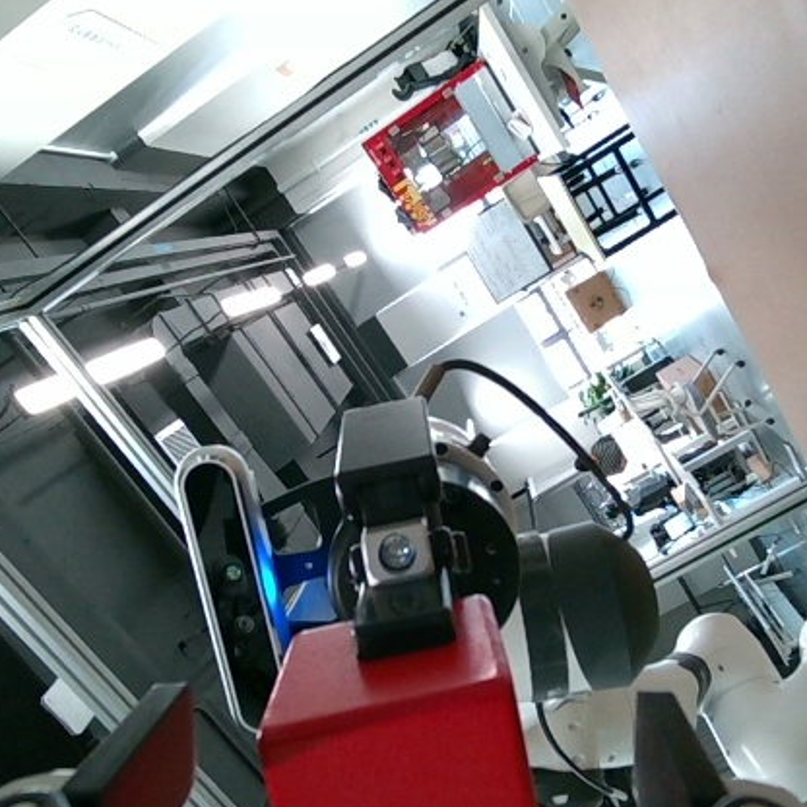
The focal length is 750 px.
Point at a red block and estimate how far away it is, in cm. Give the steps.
Pixel: (392, 759)
Edges: (267, 793), (523, 743)
Size in pixels = sqrt((523 - 267)^2 + (793 - 743)^2) = 261 px
True size ≈ 5.7 cm
Depth = focal length * true size / size in pixels = 750 * 5.7 / 261 = 16.4 cm
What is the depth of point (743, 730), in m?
0.87
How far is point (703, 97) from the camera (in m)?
0.94
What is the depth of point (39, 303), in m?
1.44
